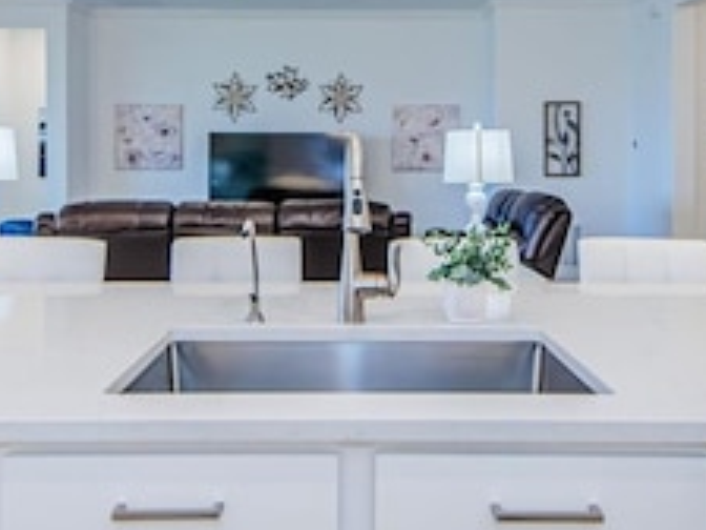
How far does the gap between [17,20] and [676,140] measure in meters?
5.48

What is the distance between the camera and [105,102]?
26.9 ft

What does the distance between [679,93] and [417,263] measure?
192 inches

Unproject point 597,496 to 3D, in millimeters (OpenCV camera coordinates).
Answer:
(322, 300, 1215)

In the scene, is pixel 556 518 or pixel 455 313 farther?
pixel 455 313

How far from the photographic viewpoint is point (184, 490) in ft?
3.96

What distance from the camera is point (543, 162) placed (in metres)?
7.70

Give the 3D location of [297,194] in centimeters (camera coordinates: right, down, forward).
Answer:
(-51, -68, 811)

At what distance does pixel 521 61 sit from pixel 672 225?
6.26ft

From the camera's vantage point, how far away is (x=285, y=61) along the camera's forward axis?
8.21 m

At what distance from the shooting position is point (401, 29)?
8.18 metres

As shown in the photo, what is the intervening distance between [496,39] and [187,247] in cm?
567

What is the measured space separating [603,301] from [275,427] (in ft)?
3.88

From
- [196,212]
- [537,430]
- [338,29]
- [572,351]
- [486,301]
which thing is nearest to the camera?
[537,430]

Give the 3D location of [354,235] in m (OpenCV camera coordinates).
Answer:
(0.00, -0.07, 1.87)

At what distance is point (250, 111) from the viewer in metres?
8.24

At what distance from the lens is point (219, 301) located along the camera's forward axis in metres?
2.12

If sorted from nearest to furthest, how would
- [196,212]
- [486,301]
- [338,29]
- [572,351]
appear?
[572,351], [486,301], [196,212], [338,29]

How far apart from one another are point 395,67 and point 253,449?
7.34m

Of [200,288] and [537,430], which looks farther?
[200,288]

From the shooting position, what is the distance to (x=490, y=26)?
7.80 m

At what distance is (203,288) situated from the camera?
2.33 m

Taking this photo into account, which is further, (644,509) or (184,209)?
(184,209)
